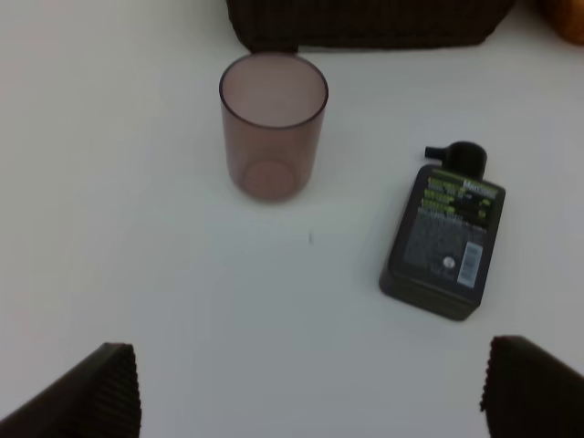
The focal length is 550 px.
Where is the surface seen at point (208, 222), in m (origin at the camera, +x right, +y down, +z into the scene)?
(-0.066, -0.001, 0.410)

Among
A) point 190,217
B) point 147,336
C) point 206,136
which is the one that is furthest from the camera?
point 206,136

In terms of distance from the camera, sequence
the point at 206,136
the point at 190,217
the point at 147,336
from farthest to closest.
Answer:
the point at 206,136 > the point at 190,217 > the point at 147,336

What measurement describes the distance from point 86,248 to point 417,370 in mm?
242

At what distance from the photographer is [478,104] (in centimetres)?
49.0

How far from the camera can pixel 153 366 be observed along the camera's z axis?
0.355 metres

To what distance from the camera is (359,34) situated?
19.18 inches

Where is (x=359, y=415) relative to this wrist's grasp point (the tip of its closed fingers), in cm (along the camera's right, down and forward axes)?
(3.5, 9.1, 22.6)

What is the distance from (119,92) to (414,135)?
0.822ft

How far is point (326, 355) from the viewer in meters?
0.367

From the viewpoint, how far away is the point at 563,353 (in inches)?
14.94

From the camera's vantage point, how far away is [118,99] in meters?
0.463

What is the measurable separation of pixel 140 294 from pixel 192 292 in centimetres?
3.5

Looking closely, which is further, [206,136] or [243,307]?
[206,136]

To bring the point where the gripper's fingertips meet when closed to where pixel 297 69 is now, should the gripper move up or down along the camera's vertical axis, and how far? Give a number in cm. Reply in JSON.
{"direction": "up", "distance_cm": 13.4}

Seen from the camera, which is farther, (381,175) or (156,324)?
(381,175)

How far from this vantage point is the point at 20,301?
369 millimetres

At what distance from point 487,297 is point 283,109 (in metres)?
0.199

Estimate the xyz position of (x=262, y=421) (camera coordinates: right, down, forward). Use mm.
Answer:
(-21, 122, 344)

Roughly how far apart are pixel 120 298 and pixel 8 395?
86mm

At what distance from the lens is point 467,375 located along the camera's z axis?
1.205 ft

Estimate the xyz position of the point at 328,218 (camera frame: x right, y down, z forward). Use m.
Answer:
(0.024, -0.003, 0.420)

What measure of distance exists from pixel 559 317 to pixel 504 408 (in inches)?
12.39

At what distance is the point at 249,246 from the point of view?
0.403m

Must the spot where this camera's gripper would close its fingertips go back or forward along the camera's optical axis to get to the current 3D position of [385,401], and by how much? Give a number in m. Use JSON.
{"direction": "forward", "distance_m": 0.231}

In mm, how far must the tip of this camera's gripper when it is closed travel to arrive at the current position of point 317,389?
244

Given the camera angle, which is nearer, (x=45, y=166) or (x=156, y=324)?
(x=156, y=324)
